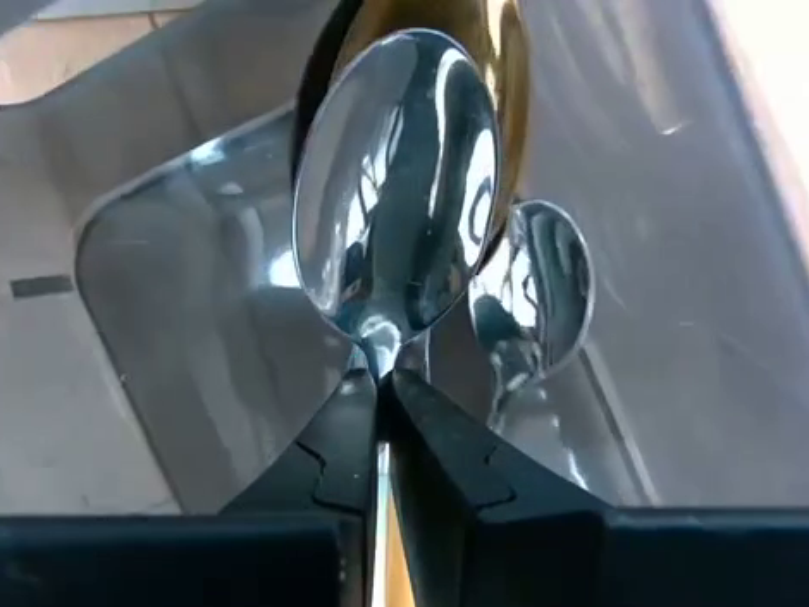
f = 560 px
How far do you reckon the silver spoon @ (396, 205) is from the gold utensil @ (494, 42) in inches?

roughly 1.5 in

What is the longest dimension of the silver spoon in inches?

roughly 2.2 in

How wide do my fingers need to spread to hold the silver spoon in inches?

roughly 1.6 in

